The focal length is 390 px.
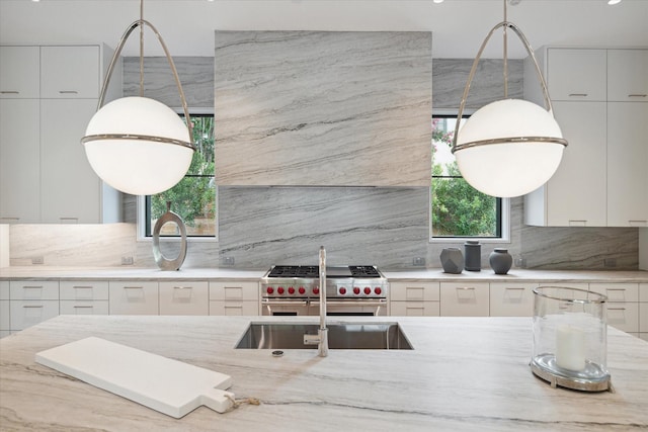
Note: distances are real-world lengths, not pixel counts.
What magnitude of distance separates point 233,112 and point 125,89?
4.26ft

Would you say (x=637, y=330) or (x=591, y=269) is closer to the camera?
(x=637, y=330)

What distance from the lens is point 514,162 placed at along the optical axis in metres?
1.12

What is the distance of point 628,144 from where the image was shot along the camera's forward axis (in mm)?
3219

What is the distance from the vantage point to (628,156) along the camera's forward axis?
3219 mm

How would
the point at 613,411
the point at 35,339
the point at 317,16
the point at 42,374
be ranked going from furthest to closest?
the point at 317,16, the point at 35,339, the point at 42,374, the point at 613,411

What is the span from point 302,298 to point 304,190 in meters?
1.11

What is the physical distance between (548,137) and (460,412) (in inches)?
31.4

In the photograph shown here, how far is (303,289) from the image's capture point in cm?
290

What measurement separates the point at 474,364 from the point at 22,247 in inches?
157

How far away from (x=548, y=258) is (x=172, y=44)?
153 inches

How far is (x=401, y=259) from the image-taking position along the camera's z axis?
3.56 metres

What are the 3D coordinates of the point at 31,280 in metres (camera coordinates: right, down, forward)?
(-2.28, 0.50, 3.01)

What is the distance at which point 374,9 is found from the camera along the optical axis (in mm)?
2764

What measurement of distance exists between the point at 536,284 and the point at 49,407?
3.07 meters

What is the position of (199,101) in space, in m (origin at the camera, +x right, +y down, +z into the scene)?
(-1.17, -1.07, 3.62)

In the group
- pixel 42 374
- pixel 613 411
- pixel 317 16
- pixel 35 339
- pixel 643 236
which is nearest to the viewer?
pixel 613 411

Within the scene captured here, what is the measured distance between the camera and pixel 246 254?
11.7 feet

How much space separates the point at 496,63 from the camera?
3623 millimetres

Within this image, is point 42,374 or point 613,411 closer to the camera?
point 613,411

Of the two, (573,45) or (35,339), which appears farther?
(573,45)

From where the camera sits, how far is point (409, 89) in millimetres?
3117

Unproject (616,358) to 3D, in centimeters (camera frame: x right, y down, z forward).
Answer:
(105, 51, 139)
